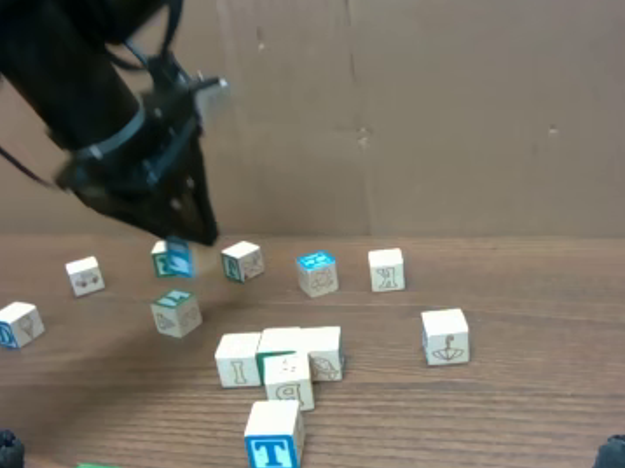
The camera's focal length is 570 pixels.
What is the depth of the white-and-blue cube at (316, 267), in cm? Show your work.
Physical span: about 4.0 cm
Edge pixels: (314, 252), (320, 293)
Apparent span = sqrt((320 - 314)^2 + (293 - 252)^2) = 41 px
Depth = focal length * physical span / apparent span = 570 * 4.0 / 41 = 55.6 cm
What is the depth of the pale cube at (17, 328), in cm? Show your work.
Physical span: about 3.9 cm
Edge pixels: (7, 305), (25, 343)
Apparent span = sqrt((25 - 7)^2 + (343 - 305)^2) = 42 px
Depth = focal length * physical span / apparent span = 570 * 3.9 / 42 = 52.9 cm
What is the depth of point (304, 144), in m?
0.638
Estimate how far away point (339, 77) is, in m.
0.595
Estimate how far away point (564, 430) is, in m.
0.345
